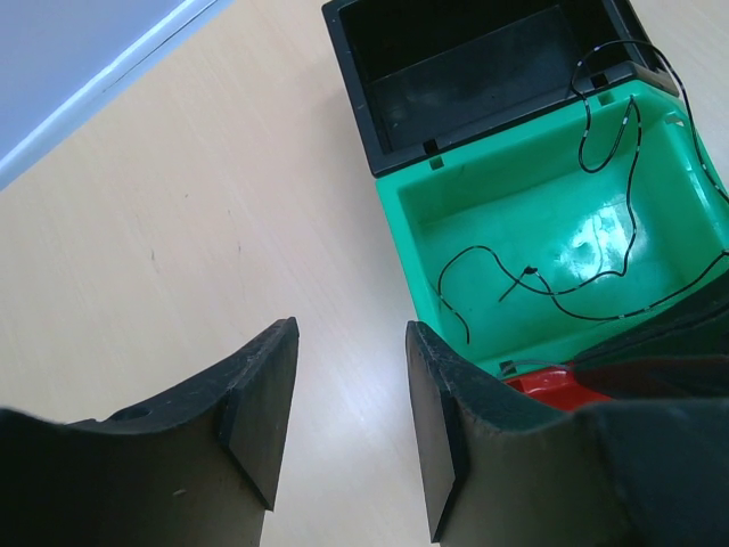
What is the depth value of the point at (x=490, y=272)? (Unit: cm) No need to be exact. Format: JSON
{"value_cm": 29}
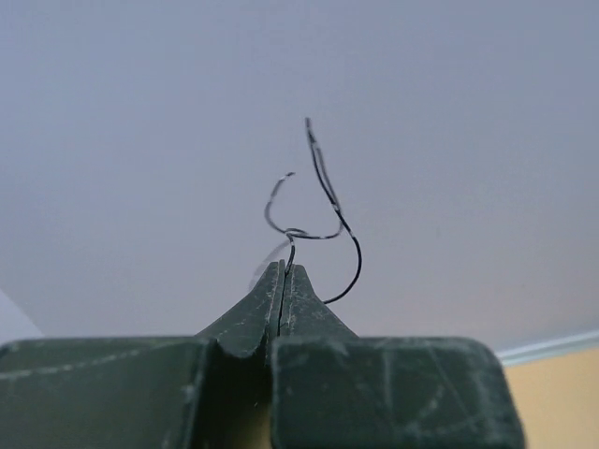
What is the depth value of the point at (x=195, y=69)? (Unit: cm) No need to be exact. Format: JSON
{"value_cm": 41}
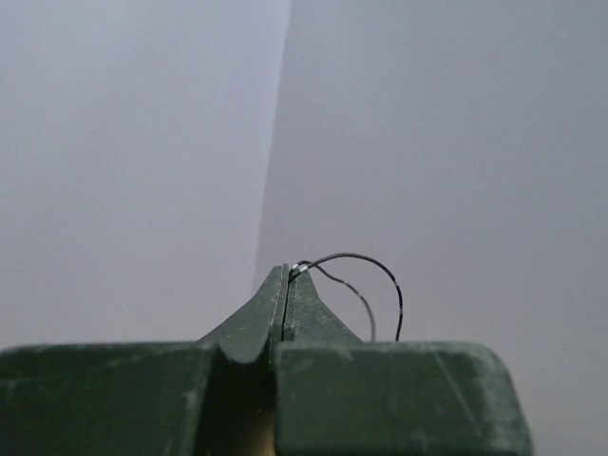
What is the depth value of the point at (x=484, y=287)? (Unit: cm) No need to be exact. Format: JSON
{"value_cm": 63}
